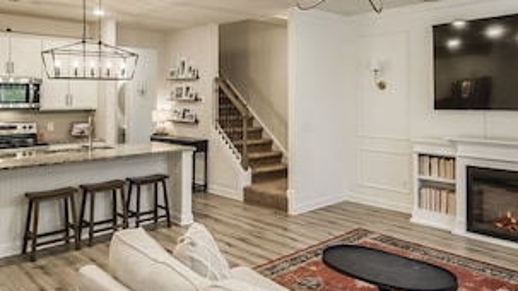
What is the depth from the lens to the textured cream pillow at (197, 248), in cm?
223.4
